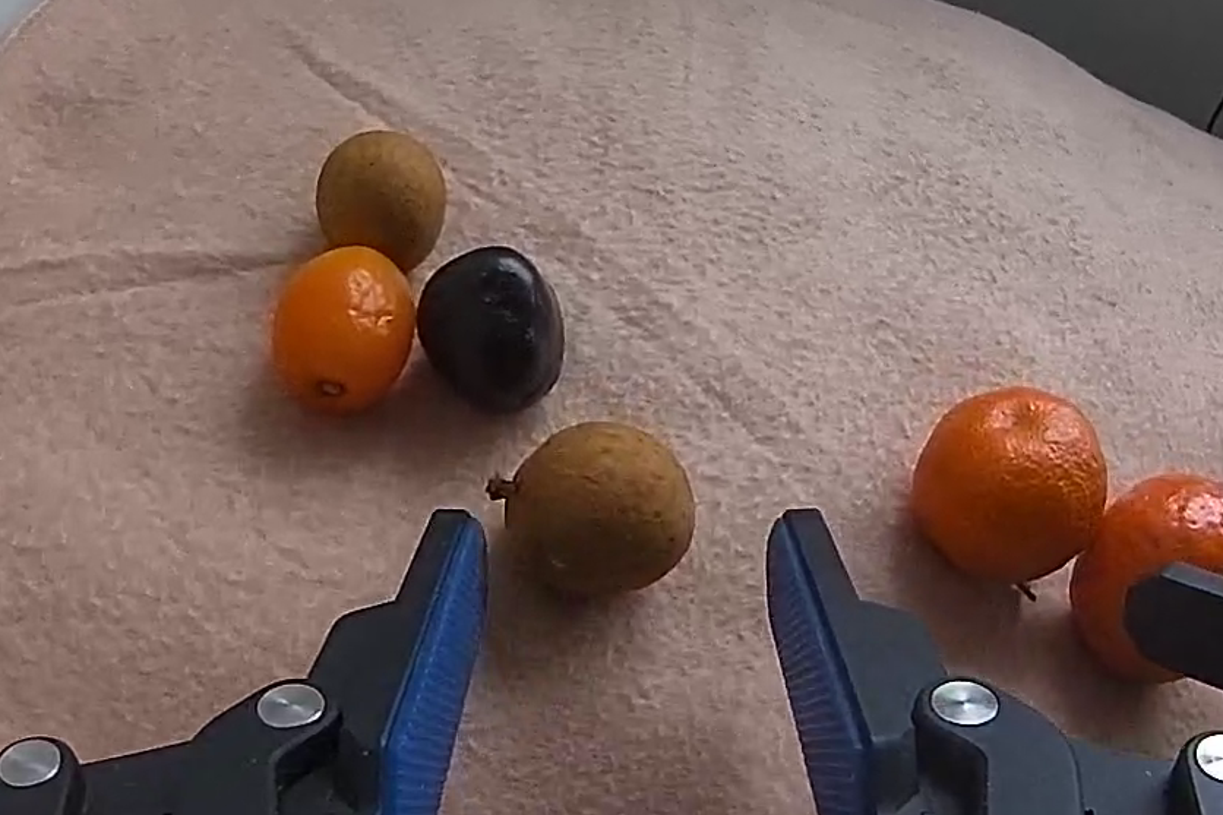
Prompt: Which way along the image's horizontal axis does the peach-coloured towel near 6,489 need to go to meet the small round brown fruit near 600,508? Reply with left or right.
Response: right

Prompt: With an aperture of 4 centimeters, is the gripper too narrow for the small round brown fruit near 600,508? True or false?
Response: false

